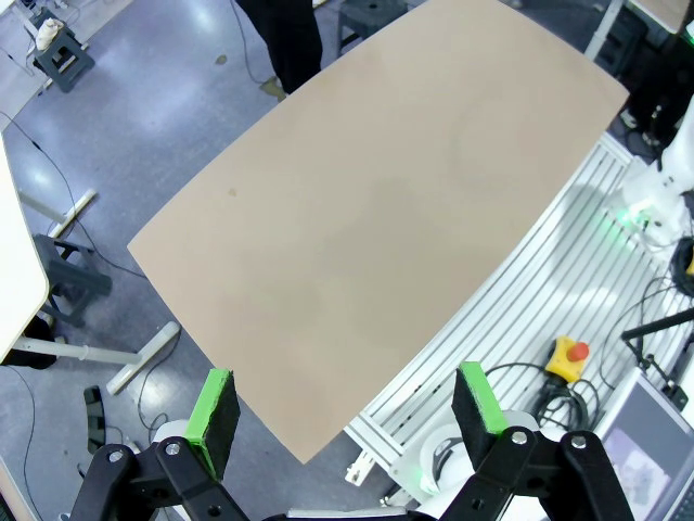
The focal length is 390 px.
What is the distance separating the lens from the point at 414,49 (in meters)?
0.873

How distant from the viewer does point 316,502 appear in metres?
1.414

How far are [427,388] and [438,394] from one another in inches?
1.08

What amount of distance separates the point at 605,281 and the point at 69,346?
1.654 metres

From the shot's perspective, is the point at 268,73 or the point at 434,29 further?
the point at 268,73

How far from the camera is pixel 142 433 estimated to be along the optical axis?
5.063 ft

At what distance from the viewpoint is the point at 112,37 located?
237.5 centimetres

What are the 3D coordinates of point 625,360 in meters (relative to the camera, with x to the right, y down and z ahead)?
(0.669, 0.224, 0.757)

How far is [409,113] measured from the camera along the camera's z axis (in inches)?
32.18

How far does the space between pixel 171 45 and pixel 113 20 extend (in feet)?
3.344

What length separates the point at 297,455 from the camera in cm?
64.8

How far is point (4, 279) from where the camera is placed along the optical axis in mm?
807

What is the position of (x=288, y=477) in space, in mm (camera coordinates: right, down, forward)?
(-233, 862, 1452)

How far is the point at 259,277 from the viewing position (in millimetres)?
744

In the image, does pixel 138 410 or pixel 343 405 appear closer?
pixel 343 405

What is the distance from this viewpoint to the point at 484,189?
2.469 ft

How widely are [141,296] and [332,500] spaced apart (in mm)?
1270

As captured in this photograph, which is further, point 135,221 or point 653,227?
point 135,221

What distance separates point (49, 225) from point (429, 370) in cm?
229.8

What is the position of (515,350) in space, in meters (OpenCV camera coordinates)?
(0.372, 0.181, 0.795)

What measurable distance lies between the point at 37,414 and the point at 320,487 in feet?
5.326

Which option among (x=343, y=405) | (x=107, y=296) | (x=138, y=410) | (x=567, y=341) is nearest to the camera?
(x=343, y=405)

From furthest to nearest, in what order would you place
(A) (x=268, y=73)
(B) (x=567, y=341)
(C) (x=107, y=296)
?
(A) (x=268, y=73), (C) (x=107, y=296), (B) (x=567, y=341)
